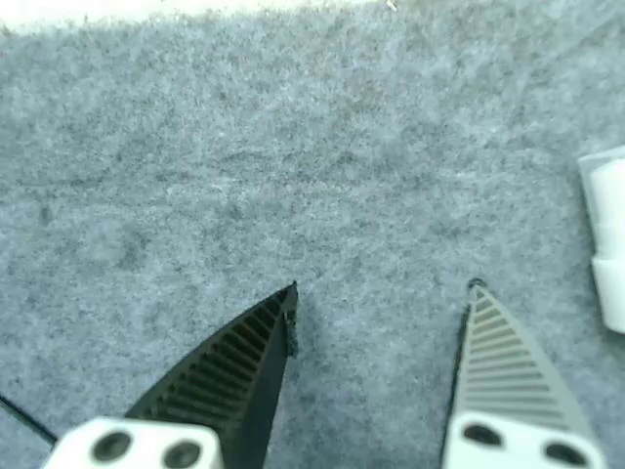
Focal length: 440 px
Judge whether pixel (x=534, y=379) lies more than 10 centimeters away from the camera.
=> no
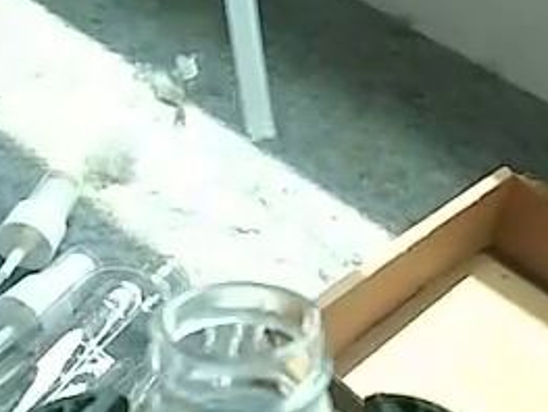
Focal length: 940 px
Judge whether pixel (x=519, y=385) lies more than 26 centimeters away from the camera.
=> yes
